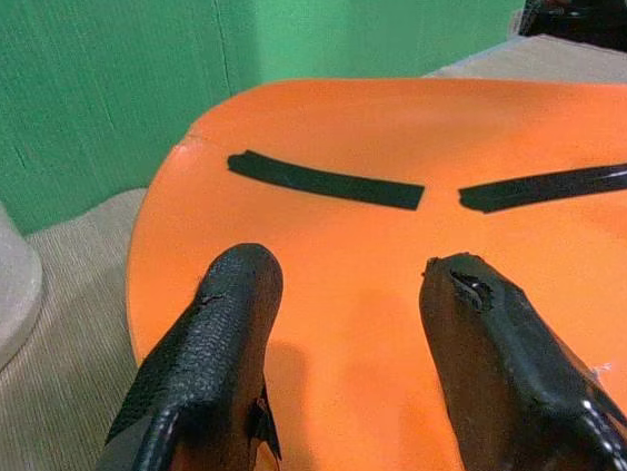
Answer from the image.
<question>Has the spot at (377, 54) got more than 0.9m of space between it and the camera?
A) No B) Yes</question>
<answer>A)</answer>
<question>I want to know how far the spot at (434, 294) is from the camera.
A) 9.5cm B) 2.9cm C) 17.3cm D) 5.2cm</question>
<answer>A)</answer>
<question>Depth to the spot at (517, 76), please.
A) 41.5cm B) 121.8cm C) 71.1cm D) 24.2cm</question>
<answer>A)</answer>
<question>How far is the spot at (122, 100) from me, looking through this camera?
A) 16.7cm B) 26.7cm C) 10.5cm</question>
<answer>B)</answer>
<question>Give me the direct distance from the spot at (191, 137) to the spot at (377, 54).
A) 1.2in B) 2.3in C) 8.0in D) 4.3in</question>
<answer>C)</answer>
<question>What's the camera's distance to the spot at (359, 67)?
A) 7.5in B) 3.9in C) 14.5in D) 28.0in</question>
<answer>C)</answer>
